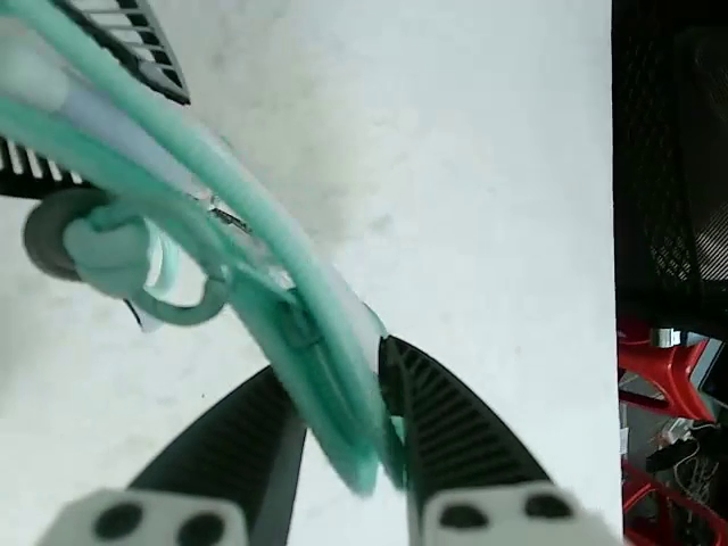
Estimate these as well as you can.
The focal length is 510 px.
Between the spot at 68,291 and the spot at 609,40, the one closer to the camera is the spot at 68,291.
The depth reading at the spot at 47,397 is 25.8 cm.
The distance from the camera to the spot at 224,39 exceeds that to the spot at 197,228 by 16.9 cm.
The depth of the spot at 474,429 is 9.7 cm.
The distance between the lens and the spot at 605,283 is 44.8 cm.
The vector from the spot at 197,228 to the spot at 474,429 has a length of 7.0 cm.
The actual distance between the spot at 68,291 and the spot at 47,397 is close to 5.5 cm.
